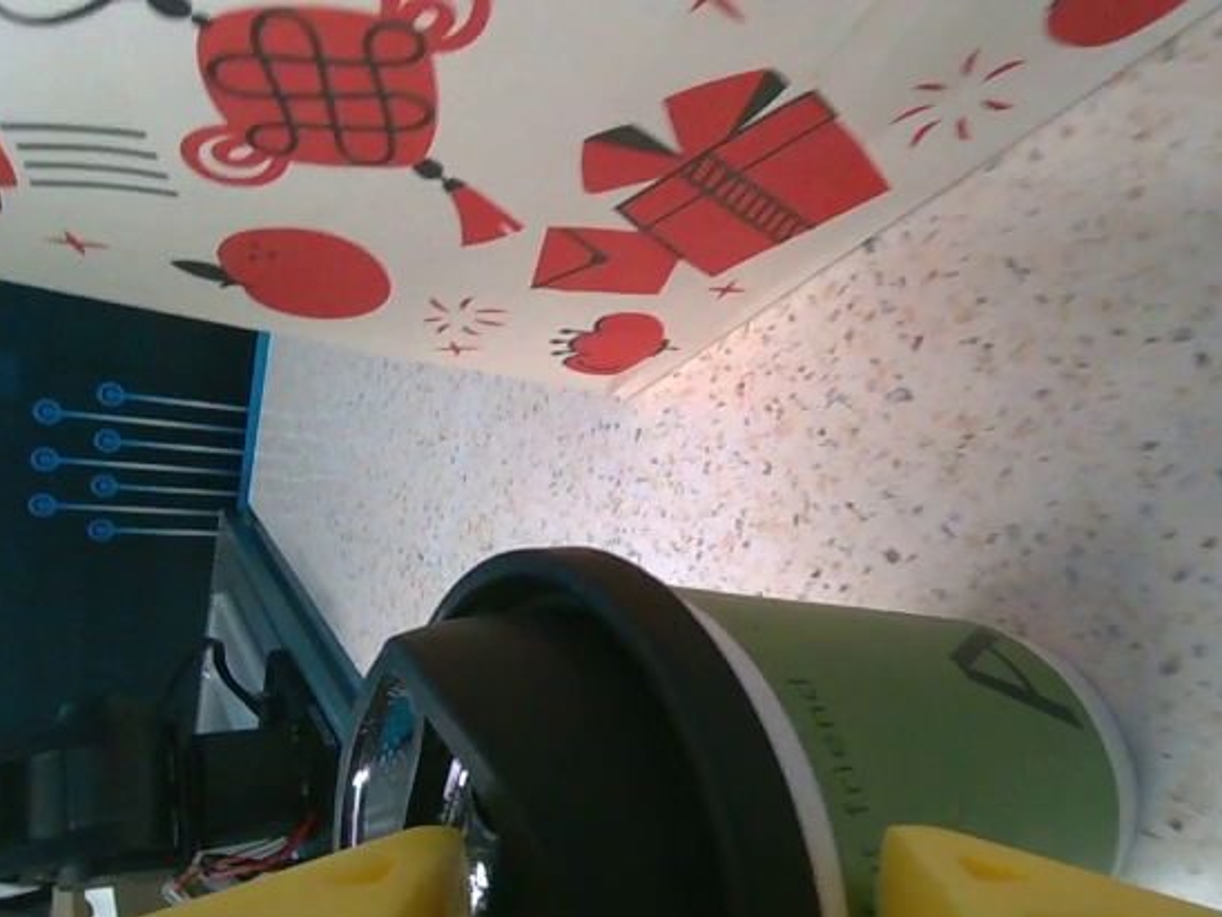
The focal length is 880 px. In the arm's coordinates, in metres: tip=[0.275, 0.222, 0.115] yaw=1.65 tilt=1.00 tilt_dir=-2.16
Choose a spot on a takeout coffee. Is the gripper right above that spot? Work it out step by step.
Takeout coffee: pixel (902, 726)
Going straight down, the gripper lands at: (671, 868)
Gap right in the picture ≈ 0.006 m
Gap up in the picture ≈ 0.014 m
Picture right, in the arm's axes = (cos(yaw), sin(yaw)) = (cos(1.65), sin(1.65)) = (-0.079, 0.997)
Picture up, in the arm's axes = (-sin(yaw), cos(yaw)) = (-0.997, -0.079)
Move = gap right * picture right + gap up * picture up = 0.006 * (-0.079, 0.997) + 0.014 * (-0.997, -0.079) = (-0.014, 0.005) m
New position = tip + move = (0.275, 0.222) + (-0.014, 0.005) = (0.261, 0.227) m
Length of the move = sqrt((-0.014)^2 + 0.005^2) = 0.015 m
Lined up (within 0.02 m)? 0.015 < 0.02, so yes
